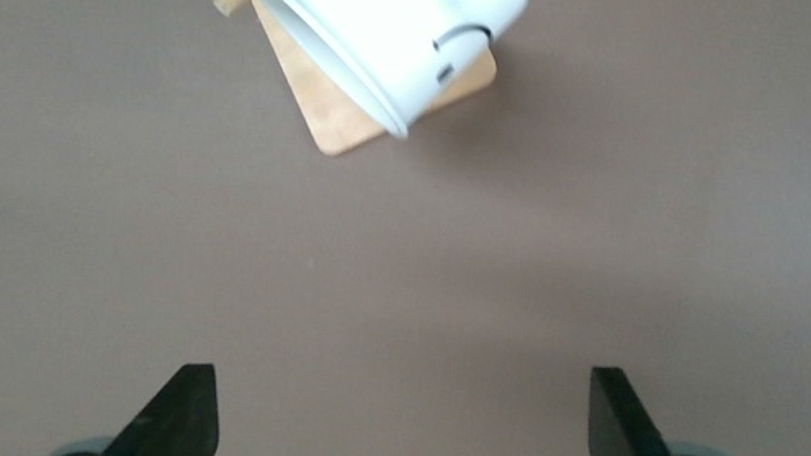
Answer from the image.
side shift to align with the cup at pixel (393, 36): left: 1cm
forward gripper travel left to the cup at pixel (393, 36): 9cm
Fingers up or down in cam image for the cup at pixel (393, 36): up
